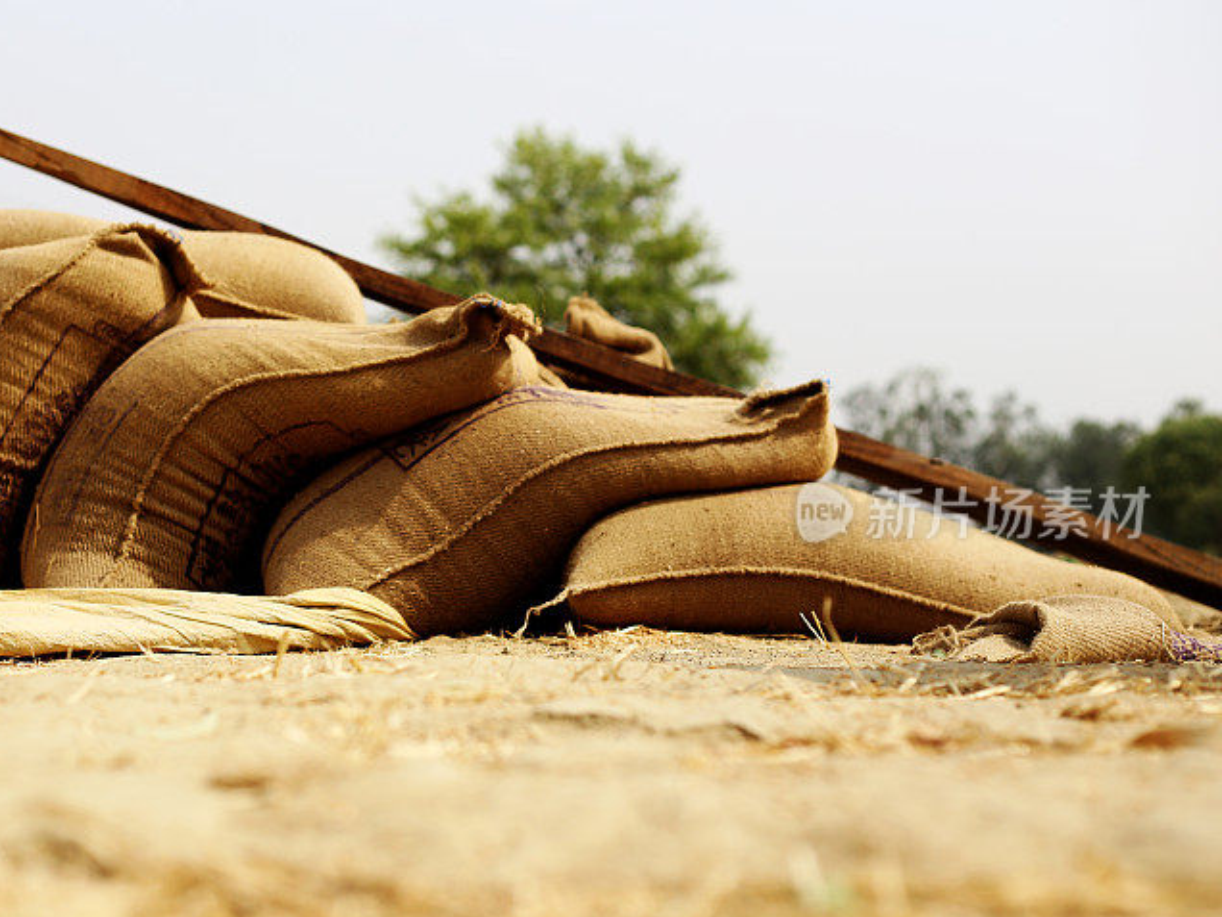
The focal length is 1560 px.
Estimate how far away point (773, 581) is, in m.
2.127
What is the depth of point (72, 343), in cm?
228.6
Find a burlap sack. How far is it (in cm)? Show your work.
Location: (813, 566)
Endpoints: (571, 560), (1171, 606)
Apparent size = √((1171 - 571)² + (606 - 560)²) = 602 px
Real size ≈ 82.0 cm
Depth = focal length × real size / apparent size = 1560 × 82.0 / 602 = 212.5 cm
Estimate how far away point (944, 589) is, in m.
2.132
